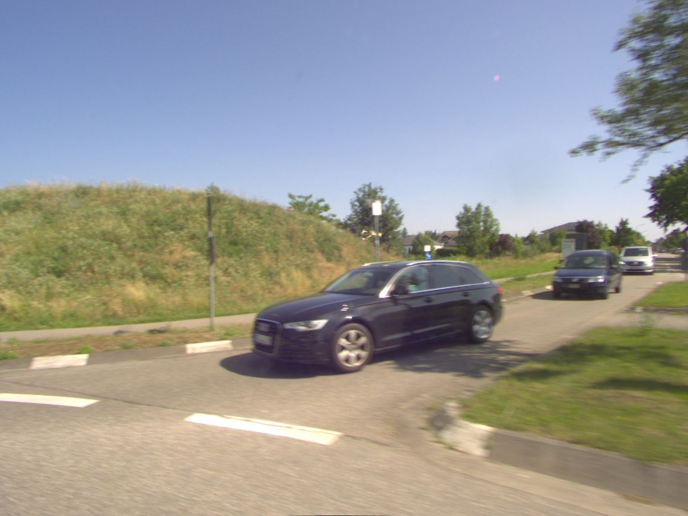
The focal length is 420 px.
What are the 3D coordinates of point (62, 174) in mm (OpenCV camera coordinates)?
(-13008, -3692, 19386)

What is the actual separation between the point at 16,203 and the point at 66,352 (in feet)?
47.7

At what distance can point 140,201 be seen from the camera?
1786 cm

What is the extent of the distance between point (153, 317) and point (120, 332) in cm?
241

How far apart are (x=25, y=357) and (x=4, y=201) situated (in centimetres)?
1492

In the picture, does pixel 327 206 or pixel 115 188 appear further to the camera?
pixel 327 206

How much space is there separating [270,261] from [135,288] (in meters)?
5.13

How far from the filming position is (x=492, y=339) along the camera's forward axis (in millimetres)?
7884

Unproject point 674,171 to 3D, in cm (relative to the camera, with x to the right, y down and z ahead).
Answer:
(5014, -1265, 6523)

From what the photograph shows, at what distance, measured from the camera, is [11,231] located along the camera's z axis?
15.2 m

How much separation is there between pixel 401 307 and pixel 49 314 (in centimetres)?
998

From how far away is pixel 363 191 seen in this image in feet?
117

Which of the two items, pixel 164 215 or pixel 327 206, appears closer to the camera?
pixel 164 215

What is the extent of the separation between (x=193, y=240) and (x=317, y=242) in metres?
5.90

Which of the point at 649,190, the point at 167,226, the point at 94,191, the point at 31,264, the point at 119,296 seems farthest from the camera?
the point at 649,190

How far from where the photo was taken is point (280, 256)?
17.4m

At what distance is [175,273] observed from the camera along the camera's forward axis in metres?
14.1

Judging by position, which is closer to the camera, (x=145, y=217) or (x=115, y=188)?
(x=145, y=217)

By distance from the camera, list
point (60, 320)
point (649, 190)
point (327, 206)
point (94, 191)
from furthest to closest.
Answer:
point (649, 190), point (327, 206), point (94, 191), point (60, 320)

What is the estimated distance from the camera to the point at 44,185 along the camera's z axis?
19.2 metres

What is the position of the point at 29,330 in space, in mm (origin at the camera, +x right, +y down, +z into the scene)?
(-7491, 1669, 9881)

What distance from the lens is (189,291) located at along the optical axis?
13.3 metres

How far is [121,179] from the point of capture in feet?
64.6
